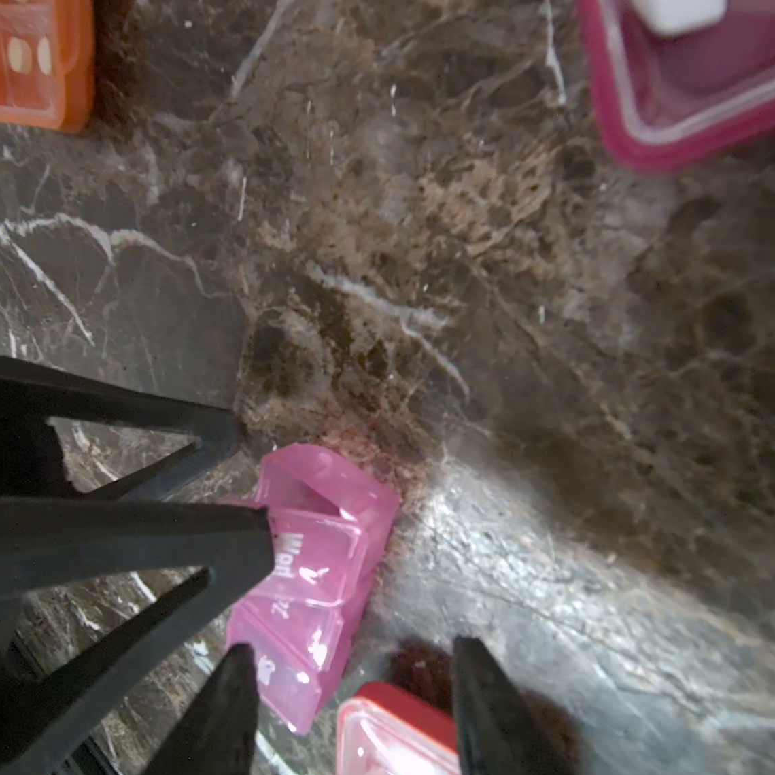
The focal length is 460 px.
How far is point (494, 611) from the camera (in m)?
0.127
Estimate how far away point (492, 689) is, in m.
0.077
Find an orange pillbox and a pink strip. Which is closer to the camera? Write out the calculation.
Orange pillbox: at (35, 64), depth ≈ 18.1 cm
Pink strip: at (313, 572), depth ≈ 12.9 cm
Compare the depths: 12.9 < 18.1
Answer: pink strip
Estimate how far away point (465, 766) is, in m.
0.087
